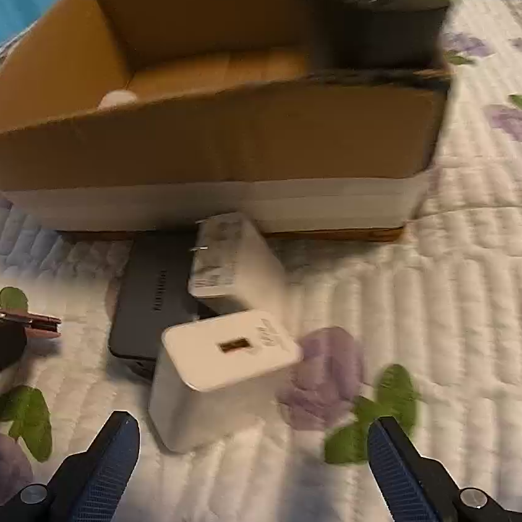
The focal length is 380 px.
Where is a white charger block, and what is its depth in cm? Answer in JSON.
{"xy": [222, 370], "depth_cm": 13.2}
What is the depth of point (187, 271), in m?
0.170
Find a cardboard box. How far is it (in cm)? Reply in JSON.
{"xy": [232, 124], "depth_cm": 11.4}
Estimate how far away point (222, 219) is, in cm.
16.2
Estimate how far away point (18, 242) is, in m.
0.223
